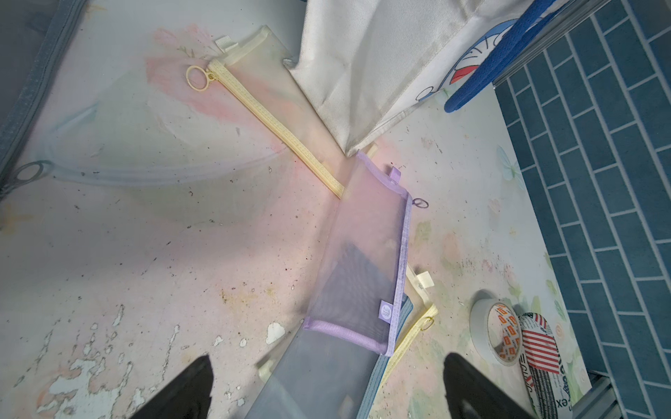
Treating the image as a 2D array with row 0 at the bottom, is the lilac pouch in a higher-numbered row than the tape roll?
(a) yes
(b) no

a

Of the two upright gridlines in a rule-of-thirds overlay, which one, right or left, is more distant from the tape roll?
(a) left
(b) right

a

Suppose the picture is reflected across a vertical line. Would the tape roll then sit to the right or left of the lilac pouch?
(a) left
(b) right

a

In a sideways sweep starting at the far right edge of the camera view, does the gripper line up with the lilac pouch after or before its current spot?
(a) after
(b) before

b

